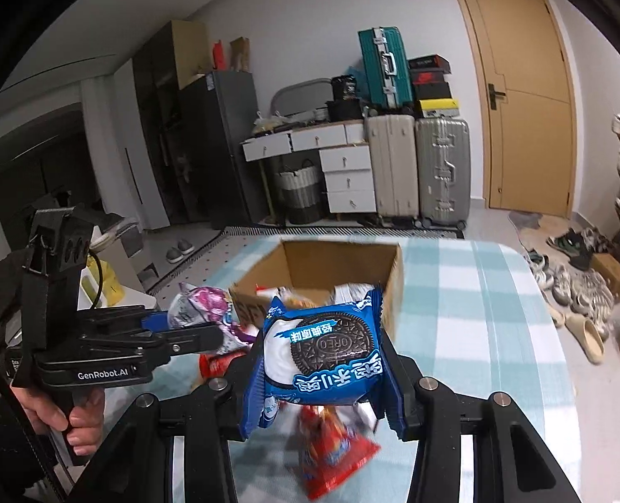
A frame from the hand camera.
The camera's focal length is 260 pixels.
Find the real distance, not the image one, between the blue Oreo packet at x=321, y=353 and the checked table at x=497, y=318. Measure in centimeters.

distance from the blue Oreo packet at x=321, y=353 to the checked table at x=497, y=318 is roughly 34.8 cm

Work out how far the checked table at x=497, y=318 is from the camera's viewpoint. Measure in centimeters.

The checked table at x=497, y=318 appears at a camera distance of 29.9 cm.

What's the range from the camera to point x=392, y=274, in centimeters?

Judging by eye, point x=392, y=274 is 27.8 cm from the camera.

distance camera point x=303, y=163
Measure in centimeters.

The distance between the lens and point x=303, y=163 is 227.6 cm.

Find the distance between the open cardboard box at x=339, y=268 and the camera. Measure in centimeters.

Measured from the camera, the open cardboard box at x=339, y=268 is 40.7 cm away.

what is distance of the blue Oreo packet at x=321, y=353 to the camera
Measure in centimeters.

The z-distance from the camera to the blue Oreo packet at x=321, y=353 is 9.6 cm.

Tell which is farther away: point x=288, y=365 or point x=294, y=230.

Of the pair point x=288, y=365 and point x=294, y=230, the one farther out is point x=294, y=230.

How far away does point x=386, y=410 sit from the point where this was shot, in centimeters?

The distance from the camera to point x=386, y=410 is 7.6 cm.

